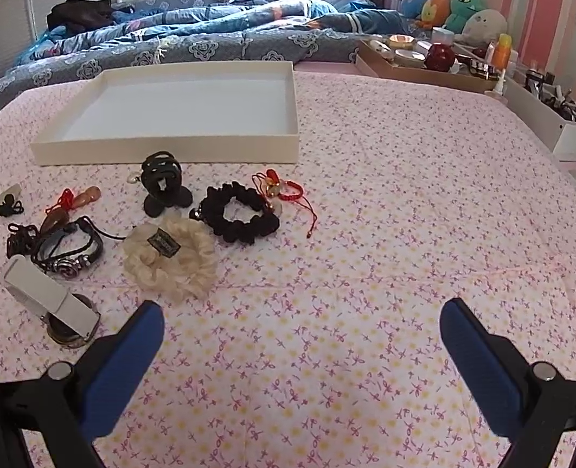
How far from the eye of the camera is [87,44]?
1.336m

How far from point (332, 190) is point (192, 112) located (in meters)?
0.233

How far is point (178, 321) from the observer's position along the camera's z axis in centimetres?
21.8

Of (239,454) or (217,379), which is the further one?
(217,379)

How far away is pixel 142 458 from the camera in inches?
5.81

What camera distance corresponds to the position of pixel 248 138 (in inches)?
12.58

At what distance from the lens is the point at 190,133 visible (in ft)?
1.252

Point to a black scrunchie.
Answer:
(240, 213)

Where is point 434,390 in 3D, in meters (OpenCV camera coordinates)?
(0.091, 0.102, 0.183)

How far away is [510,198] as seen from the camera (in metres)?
0.321

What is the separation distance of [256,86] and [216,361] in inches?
16.35

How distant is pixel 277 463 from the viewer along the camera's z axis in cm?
15.4

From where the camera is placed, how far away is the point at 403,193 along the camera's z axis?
0.321m

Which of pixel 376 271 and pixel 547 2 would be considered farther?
pixel 547 2

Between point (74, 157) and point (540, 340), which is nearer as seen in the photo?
point (540, 340)

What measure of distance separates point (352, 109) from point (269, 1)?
203.0 cm

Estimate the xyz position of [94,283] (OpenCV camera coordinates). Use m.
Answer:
(-0.153, 0.042, 0.231)

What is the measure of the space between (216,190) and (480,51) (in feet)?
2.984

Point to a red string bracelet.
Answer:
(283, 188)
